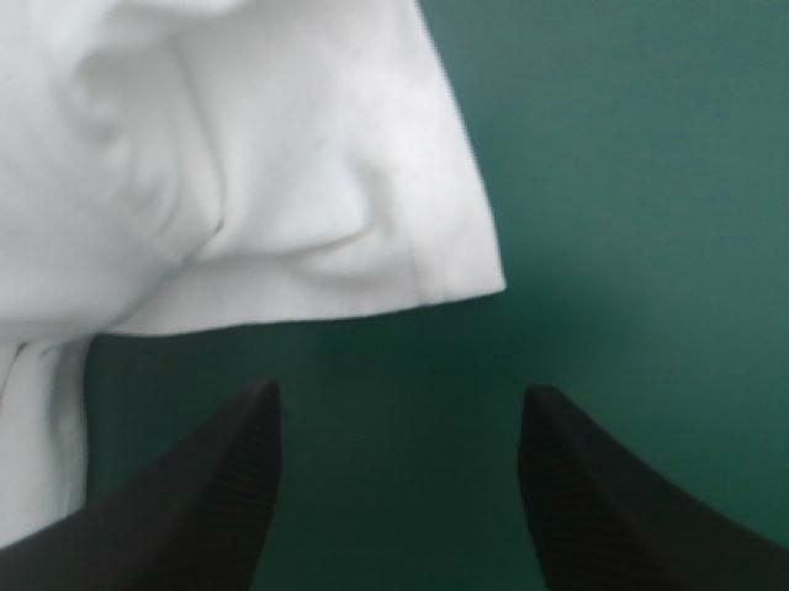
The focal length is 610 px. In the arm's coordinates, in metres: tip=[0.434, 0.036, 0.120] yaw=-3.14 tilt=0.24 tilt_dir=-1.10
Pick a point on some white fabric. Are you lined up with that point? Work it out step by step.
White fabric: pixel (289, 116)
Going straight down, the gripper lands at: (413, 366)
Offset right in the picture ≈ -0.031 m
Offset up in the picture ≈ 0.063 m
Picture right, in the arm's axes = (cos(yaw), sin(yaw)) = (cos(-3.14), sin(-3.14)) = (-1.000, -0.002)
Picture up, in the arm's axes = (-sin(yaw), cos(yaw)) = (0.002, -1.000)
Move = offset right × picture right + offset up × picture up = -0.031 × (-1.000, -0.002) + 0.063 × (0.002, -1.000) = (0.031, -0.063) m
New position = tip + move = (0.434, 0.036) + (0.031, -0.063) = (0.465, -0.027) m
Length of the move = √(0.031² + (-0.063)²) = 0.070 m
Lined up (within 0.02 m)? 0.070 ≥ 0.02, so no
